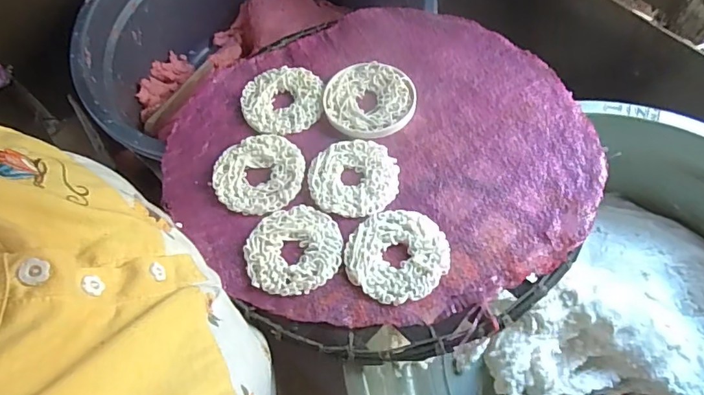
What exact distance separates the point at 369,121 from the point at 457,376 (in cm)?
28.5

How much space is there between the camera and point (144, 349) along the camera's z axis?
0.852 ft

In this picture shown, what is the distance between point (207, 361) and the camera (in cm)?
28.6

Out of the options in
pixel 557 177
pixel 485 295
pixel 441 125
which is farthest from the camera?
pixel 441 125

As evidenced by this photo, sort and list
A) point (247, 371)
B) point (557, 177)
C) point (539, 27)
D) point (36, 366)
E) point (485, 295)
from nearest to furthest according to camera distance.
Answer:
point (36, 366) < point (247, 371) < point (485, 295) < point (557, 177) < point (539, 27)

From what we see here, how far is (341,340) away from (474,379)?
0.223 metres

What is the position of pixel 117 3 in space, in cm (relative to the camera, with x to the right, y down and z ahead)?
(-29.2, -24.2, 61.9)

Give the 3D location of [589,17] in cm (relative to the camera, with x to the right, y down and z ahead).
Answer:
(27.2, -20.7, 55.6)

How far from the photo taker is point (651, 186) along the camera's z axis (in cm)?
49.8

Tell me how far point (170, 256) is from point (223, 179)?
13.0 centimetres

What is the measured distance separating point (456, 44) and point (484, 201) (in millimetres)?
181

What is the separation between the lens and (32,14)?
611 mm

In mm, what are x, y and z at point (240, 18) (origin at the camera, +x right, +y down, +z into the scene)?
(-170, -273, 752)

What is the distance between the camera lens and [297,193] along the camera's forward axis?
0.438 metres

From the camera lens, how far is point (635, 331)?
46.3 centimetres

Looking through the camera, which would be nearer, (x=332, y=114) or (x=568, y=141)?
(x=568, y=141)

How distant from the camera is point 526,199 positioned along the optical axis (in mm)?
410

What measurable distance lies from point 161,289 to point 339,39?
1.084ft

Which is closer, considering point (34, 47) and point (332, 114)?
point (332, 114)

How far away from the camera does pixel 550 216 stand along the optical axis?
0.397 meters

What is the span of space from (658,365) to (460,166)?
262mm

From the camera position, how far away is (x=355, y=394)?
14.42 inches

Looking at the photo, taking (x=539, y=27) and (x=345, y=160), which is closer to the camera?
(x=345, y=160)
